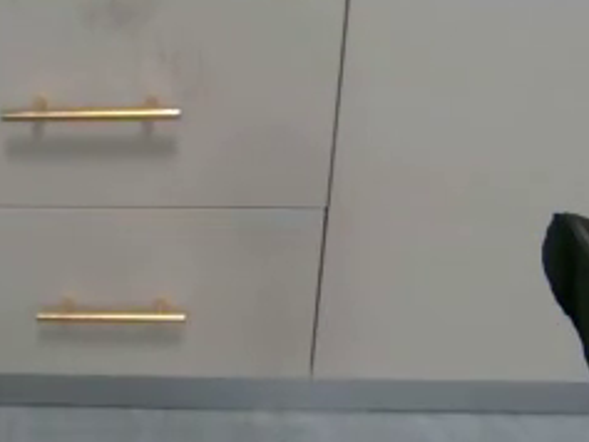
Operator: From the camera, how far is the spot at (6, 378)? [inches]
Robot: About 37.8in
Operator: whats closer to the camera the spot at (470, 167) or the spot at (520, 408)
Robot: The spot at (470, 167)
Operator: Along the viewing direction, how far away is the spot at (172, 242)? [inches]
Robot: About 33.2in
Operator: What's the distance between the spot at (170, 105) and the spot at (520, 408)? [inches]
Robot: About 23.2in
Operator: Looking at this photo, would you say the spot at (550, 187) is nearer to the camera than the spot at (31, 1)?
Robot: No
Operator: Estimate the real-world distance between the spot at (550, 187) and the spot at (6, 378). [inches]
Robot: About 25.9in
